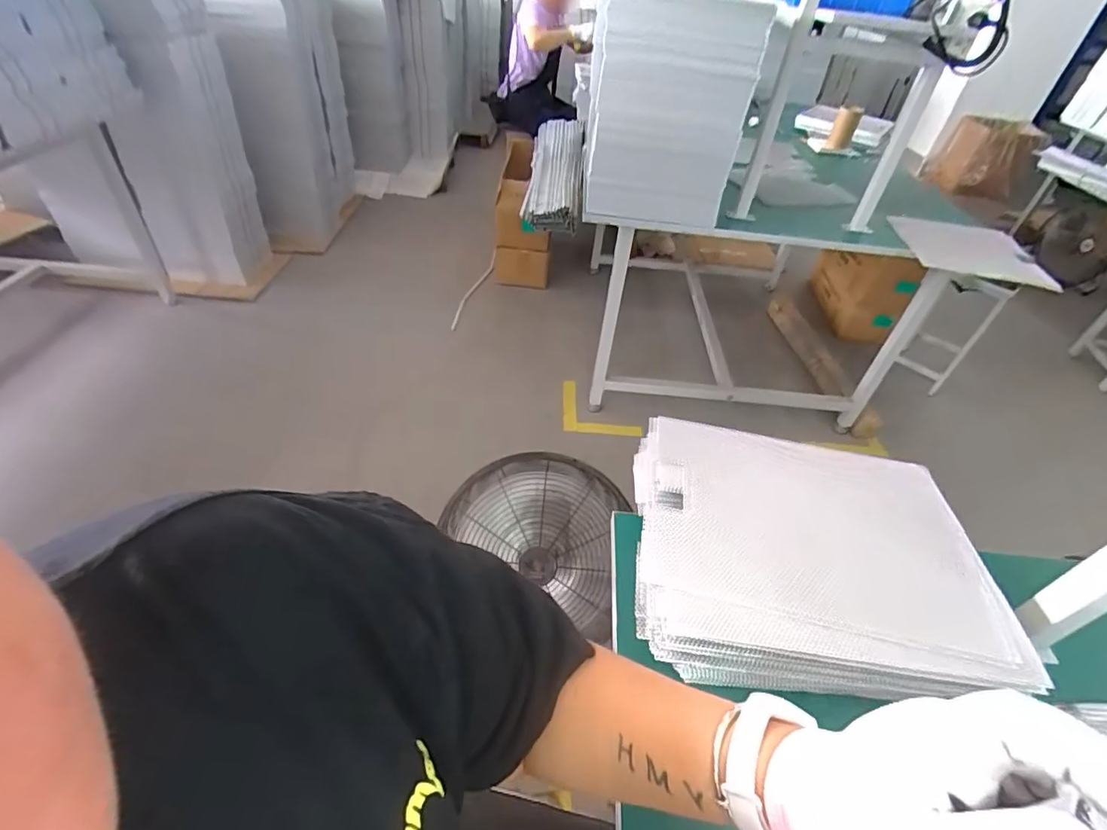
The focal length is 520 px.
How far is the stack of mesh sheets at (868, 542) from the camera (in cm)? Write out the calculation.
Edges: (635, 627), (1042, 664)
Real size ~ 44.4 cm
Size in the image = sqrt((1042 - 635)**2 + (664 - 627)**2) = 409 px
Depth = focal length * real size / size in the image = 520 * 44.4 / 409 = 56.4 cm
